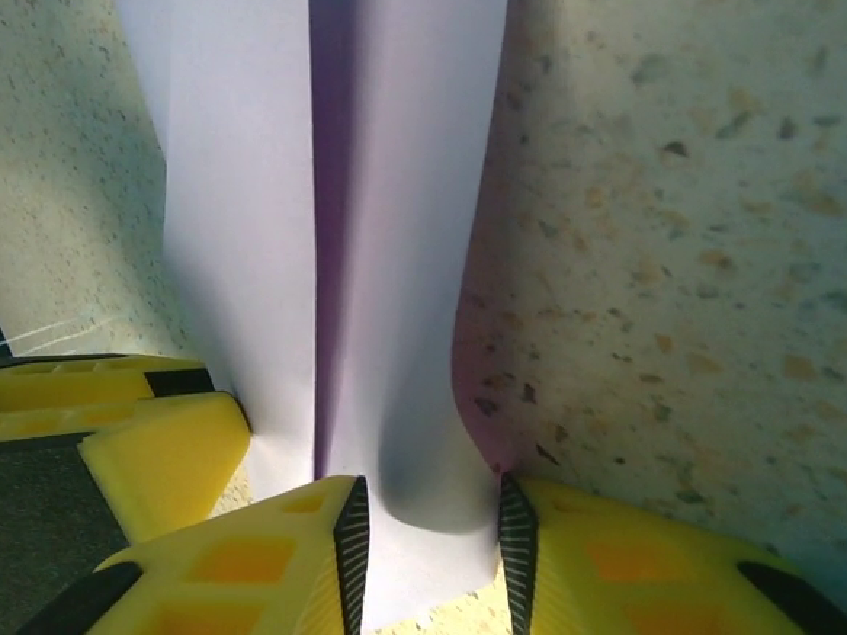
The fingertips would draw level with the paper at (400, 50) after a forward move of 1.3 cm.
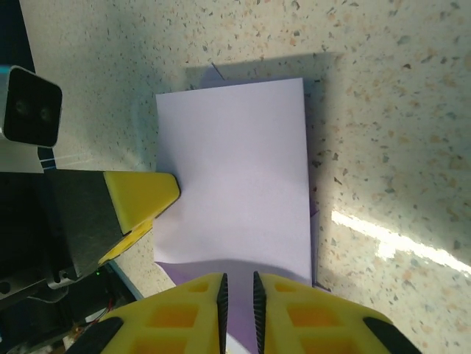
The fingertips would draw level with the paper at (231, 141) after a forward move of 7.1 cm.
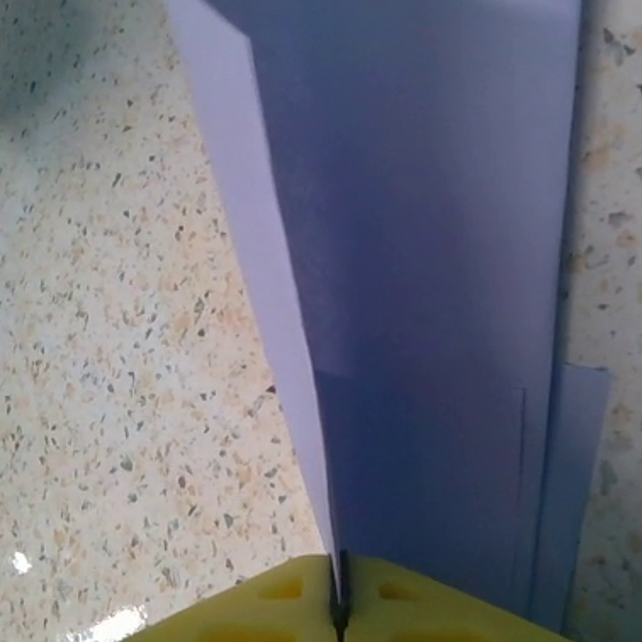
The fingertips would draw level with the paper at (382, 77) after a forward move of 6.6 cm.
